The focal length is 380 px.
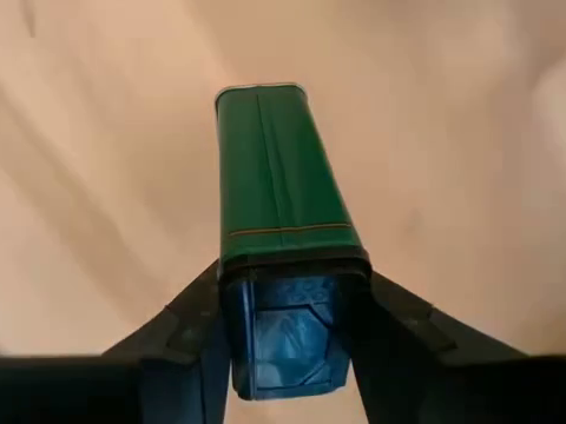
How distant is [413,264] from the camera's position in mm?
227

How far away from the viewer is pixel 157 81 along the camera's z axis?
18.4 centimetres

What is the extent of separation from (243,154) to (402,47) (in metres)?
0.142

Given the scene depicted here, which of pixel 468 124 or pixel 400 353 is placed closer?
pixel 400 353

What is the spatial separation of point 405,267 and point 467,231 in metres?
0.042

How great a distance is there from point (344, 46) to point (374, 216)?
91 mm

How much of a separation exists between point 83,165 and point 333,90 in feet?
0.440

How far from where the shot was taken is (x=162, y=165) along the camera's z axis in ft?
0.635

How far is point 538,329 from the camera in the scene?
0.821 ft

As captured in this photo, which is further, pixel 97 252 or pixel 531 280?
pixel 531 280

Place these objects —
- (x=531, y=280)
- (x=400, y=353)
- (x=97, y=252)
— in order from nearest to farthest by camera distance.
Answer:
1. (x=400, y=353)
2. (x=97, y=252)
3. (x=531, y=280)

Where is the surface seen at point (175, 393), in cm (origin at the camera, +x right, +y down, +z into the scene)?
(-1.2, 2.0, 4.2)

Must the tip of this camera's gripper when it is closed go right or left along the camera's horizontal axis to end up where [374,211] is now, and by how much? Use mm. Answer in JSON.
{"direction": "right", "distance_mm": 48}

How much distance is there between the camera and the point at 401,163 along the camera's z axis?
213 millimetres

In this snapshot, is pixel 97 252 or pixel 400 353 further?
pixel 97 252

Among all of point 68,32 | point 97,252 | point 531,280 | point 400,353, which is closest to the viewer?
point 400,353

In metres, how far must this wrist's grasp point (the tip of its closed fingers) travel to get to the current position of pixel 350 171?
0.112

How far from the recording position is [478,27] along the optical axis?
20.3 centimetres

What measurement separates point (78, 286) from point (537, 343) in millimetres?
279

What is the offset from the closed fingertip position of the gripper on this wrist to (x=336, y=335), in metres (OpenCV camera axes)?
(0.009, 0.009, -0.026)

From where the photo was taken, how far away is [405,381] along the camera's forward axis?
2.86 inches

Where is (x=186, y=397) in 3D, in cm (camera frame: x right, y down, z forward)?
(-1.2, 2.3, 4.7)

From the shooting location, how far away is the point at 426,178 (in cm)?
21.7

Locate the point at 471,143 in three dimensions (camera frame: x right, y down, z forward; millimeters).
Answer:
(103, -38, 216)

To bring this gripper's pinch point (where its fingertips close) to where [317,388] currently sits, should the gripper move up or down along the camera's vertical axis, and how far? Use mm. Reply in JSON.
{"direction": "down", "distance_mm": 24}

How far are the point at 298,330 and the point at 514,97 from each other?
0.201 metres

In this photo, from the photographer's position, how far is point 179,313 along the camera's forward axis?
0.225 ft
